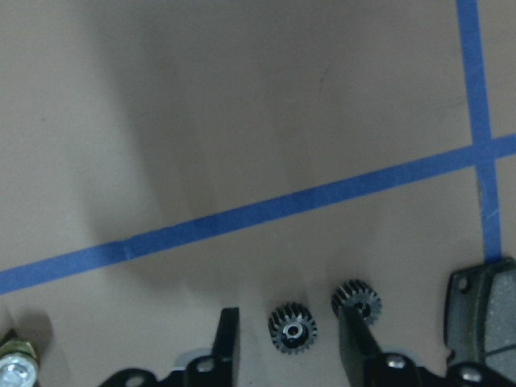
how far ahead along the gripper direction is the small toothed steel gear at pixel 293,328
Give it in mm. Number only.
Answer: 18
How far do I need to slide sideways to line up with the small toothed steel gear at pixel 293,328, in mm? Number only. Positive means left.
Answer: -3
